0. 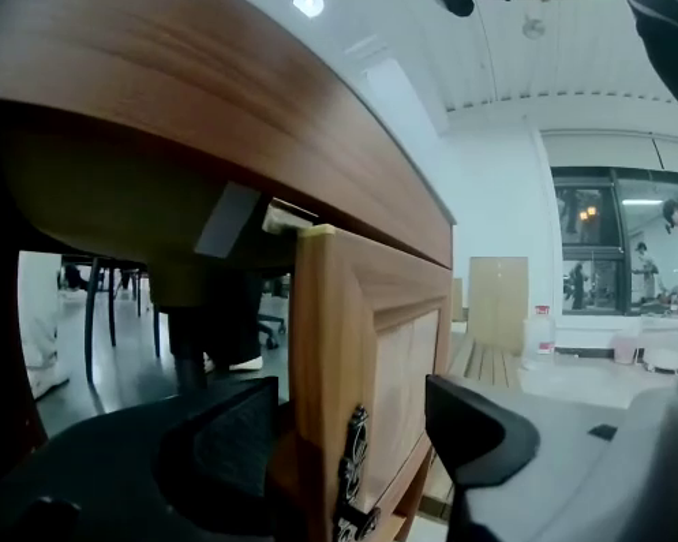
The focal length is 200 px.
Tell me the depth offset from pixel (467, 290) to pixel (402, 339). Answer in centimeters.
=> -180.0 cm
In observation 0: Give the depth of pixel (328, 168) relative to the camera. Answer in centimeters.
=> 8.4 cm
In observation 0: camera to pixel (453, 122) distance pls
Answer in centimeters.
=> 203.9 cm
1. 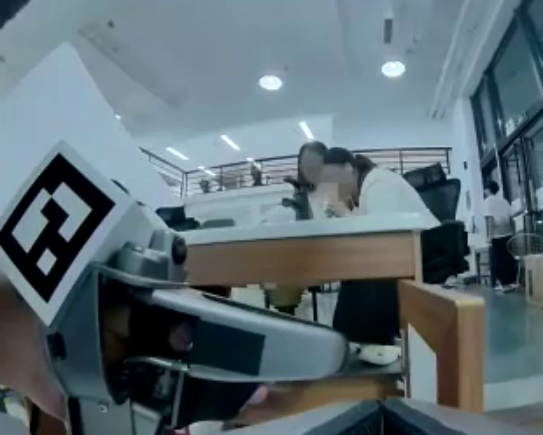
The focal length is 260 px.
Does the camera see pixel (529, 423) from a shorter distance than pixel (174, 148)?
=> Yes
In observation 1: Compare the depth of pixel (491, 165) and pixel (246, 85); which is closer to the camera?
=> Pixel (491, 165)
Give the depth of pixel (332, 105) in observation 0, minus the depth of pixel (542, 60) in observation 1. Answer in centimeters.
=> -207.4 cm
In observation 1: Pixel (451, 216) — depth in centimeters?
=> 137.1 cm
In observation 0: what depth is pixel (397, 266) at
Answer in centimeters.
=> 12.9 cm
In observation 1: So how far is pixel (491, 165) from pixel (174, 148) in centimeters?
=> 853.0 cm
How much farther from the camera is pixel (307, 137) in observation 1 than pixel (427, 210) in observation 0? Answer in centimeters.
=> 705.3 cm
